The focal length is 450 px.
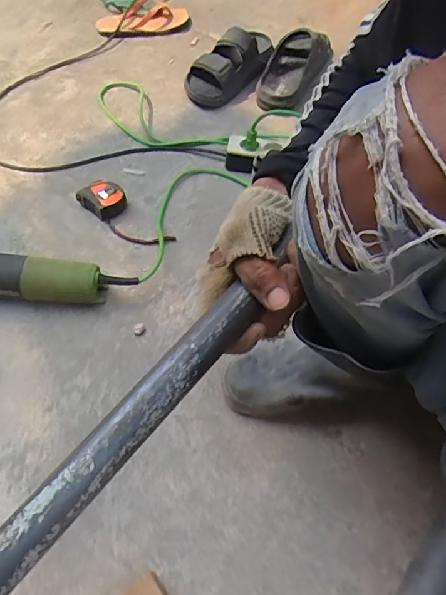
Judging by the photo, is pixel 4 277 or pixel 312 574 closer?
pixel 312 574

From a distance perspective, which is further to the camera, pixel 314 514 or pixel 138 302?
pixel 138 302

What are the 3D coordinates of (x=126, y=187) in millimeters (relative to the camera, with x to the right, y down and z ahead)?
(-176, -200, 827)

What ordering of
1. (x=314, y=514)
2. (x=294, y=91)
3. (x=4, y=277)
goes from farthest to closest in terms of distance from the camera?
1. (x=294, y=91)
2. (x=4, y=277)
3. (x=314, y=514)

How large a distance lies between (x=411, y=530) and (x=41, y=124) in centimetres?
94.1

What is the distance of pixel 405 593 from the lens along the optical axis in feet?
1.532

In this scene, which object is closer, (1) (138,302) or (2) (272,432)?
(2) (272,432)

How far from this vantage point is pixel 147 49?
1.109 meters

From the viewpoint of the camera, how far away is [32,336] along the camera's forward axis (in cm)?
64.7

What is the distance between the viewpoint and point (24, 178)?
2.714 feet

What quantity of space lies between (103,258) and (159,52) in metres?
0.668

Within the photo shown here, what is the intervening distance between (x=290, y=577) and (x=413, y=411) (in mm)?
253

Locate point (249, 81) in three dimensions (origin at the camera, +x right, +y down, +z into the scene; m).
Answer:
(0.060, -0.491, 1.028)

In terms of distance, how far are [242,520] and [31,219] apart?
0.572m

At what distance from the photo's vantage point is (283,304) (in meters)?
0.317

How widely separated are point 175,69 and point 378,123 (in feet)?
3.281

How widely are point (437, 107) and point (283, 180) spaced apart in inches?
8.11

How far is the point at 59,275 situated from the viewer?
2.105 feet

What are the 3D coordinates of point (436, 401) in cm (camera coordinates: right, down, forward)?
(21.5, 10.5, 45.8)

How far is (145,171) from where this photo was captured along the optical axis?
85.1 centimetres

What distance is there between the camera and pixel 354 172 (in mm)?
215

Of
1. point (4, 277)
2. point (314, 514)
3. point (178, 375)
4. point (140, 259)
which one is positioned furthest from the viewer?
point (140, 259)

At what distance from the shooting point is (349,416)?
1.963ft
